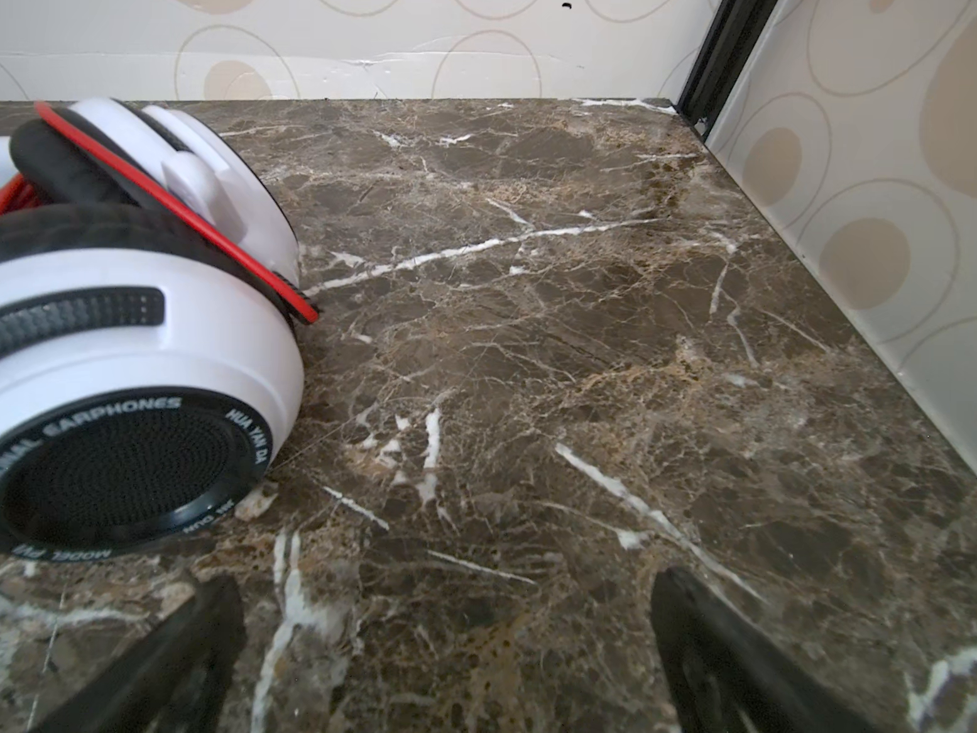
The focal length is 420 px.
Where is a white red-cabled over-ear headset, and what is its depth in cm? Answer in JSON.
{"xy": [76, 378], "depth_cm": 9.1}
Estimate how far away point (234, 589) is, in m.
0.093
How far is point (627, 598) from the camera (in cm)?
14.9
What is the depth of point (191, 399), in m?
0.104
